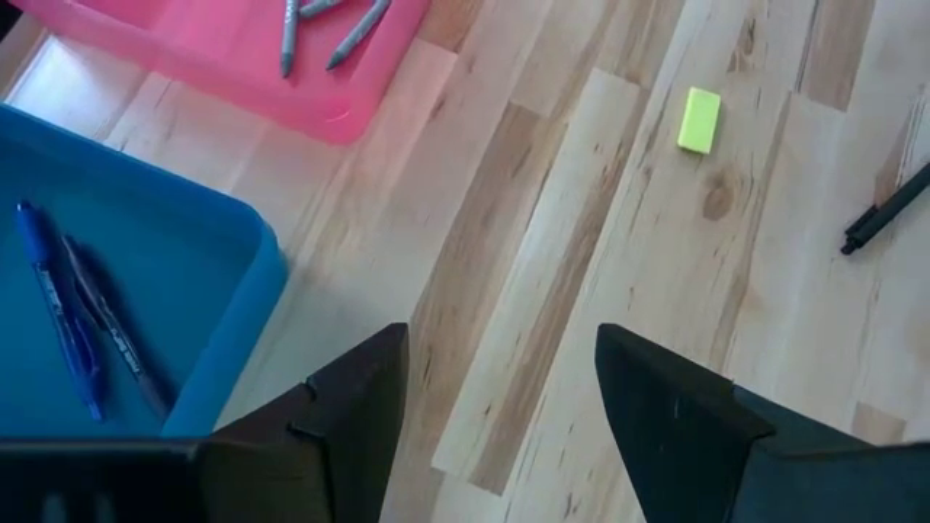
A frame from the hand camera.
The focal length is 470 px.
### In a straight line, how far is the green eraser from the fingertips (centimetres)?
Looks like 28.9 cm.

